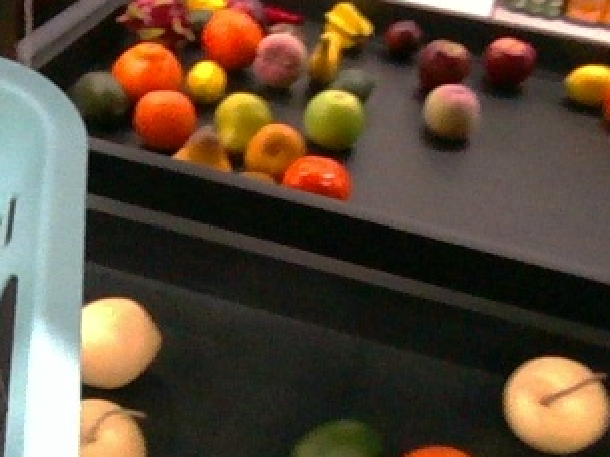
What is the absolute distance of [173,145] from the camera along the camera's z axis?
107.7cm

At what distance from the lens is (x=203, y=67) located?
47.21 inches

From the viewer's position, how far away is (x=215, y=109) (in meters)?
1.192

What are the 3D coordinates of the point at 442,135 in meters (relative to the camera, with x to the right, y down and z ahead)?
(0.205, -0.140, 1.214)

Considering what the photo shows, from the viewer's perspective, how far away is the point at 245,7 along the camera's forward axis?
147.6cm

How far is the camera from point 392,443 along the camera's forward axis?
0.715 metres

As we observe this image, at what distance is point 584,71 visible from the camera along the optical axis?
1.404 metres

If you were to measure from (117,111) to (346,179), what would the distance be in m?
0.344

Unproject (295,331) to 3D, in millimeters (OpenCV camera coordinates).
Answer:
(-10, 106, 820)

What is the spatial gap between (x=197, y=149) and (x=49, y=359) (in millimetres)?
779

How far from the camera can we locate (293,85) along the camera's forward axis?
4.216 feet

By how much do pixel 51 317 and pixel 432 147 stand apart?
1.011m

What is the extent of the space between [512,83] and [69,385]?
1278mm

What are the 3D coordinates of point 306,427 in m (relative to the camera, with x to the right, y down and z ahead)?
(0.000, 0.178, 0.714)

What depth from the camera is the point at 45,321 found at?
0.782 ft

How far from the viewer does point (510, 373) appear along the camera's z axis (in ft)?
2.612
